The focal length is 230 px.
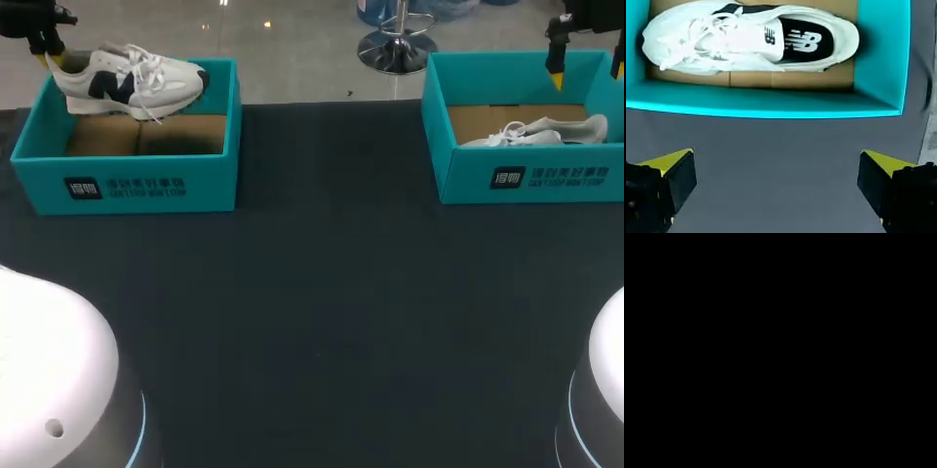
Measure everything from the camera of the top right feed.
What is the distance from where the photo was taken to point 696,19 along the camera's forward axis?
25.0cm

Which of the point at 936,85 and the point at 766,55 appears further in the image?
the point at 936,85

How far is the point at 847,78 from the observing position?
379mm

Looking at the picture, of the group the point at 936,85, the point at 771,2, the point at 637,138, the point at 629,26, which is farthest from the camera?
the point at 936,85

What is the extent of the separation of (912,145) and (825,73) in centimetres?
28.3

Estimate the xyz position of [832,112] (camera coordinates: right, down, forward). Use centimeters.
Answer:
(5.6, -0.4, 24.9)

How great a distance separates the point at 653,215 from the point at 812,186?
1.307ft

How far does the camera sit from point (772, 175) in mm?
418

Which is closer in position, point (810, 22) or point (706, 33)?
point (706, 33)

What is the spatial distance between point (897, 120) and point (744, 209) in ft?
1.16

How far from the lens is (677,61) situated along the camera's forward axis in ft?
0.83

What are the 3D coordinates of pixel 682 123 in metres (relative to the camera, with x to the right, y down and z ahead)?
(-0.166, 0.016, 0.362)

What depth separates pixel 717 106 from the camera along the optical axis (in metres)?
0.24

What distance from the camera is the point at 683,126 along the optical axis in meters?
0.36

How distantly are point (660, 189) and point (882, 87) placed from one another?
0.30 meters

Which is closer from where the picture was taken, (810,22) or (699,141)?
(810,22)

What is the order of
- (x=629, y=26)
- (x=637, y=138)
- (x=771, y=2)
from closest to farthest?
(x=629, y=26) < (x=771, y=2) < (x=637, y=138)

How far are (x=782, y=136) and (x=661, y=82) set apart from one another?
21.9 centimetres

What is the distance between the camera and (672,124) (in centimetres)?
36.0

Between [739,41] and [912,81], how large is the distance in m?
0.36

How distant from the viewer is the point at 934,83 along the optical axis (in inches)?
16.95

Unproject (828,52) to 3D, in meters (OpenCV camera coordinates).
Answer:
(0.067, -0.088, 0.311)

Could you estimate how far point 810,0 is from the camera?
33.4cm
